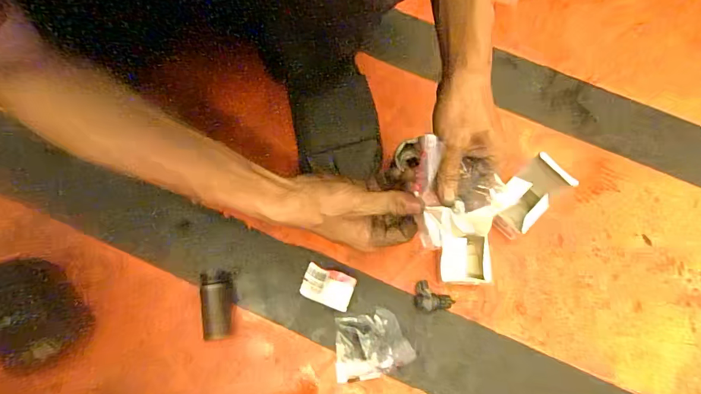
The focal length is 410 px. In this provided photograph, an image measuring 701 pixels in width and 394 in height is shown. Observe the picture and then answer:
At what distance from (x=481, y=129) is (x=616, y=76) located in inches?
16.48

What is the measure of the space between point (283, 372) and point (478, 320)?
0.243 m

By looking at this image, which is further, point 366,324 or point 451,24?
point 366,324

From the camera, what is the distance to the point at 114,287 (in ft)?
1.655

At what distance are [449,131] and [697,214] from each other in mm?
441

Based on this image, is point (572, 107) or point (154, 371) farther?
point (572, 107)

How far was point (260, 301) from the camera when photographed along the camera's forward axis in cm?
50.2

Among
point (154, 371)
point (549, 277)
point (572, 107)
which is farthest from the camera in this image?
point (572, 107)

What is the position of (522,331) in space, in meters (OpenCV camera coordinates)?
(0.210, 0.164, 0.500)

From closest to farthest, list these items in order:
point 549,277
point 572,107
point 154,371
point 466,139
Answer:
point 466,139 < point 154,371 < point 549,277 < point 572,107

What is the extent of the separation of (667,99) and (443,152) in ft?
1.632

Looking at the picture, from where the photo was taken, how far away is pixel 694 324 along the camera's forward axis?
0.512m

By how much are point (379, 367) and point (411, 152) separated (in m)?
0.266

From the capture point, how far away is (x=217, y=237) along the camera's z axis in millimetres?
530

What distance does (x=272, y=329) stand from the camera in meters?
0.491

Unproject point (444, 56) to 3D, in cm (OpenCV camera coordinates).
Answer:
(8.9, -13.4, 39.2)

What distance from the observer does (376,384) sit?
0.478m

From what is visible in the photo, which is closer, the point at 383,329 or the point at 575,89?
the point at 383,329

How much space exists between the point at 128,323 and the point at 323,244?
250 mm

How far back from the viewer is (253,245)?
1.741 feet

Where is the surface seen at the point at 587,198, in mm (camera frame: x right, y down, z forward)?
(324, 2, 560)

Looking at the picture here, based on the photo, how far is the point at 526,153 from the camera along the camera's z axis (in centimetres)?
56.8

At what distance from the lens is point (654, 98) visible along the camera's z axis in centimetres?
62.9
